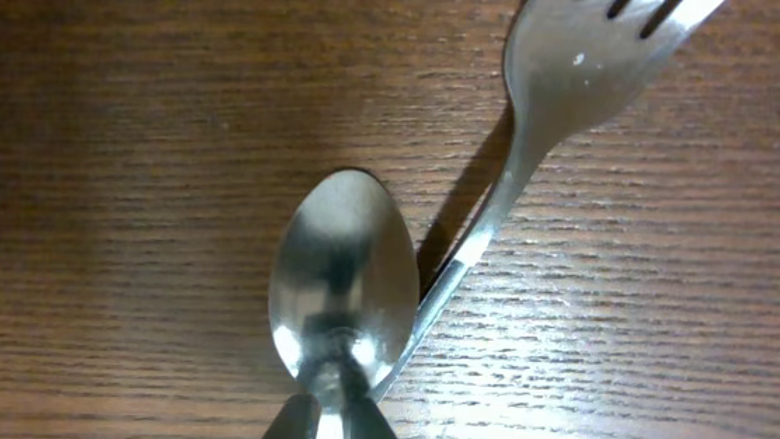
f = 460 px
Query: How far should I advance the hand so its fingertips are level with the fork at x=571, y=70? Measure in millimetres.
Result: 9mm
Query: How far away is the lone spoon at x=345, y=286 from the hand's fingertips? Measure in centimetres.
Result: 2.9cm
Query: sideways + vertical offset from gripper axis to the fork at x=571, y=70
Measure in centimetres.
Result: Right by 4.1cm and up by 6.7cm
